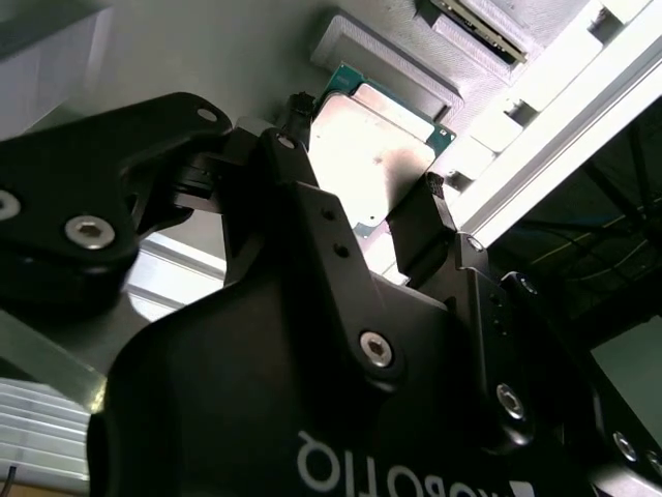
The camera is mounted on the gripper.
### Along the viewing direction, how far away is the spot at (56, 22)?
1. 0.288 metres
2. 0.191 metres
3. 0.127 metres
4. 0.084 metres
3. 0.127 metres

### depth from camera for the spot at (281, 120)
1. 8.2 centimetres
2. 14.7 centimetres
2. 14.7 centimetres

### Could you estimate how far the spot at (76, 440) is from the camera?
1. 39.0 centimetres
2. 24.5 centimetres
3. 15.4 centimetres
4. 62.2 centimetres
1. 39.0 centimetres

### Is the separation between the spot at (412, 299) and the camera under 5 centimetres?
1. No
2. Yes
1. No

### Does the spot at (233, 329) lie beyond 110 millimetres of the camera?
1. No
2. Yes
1. No

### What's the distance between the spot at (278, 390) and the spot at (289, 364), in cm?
0.5 centimetres.

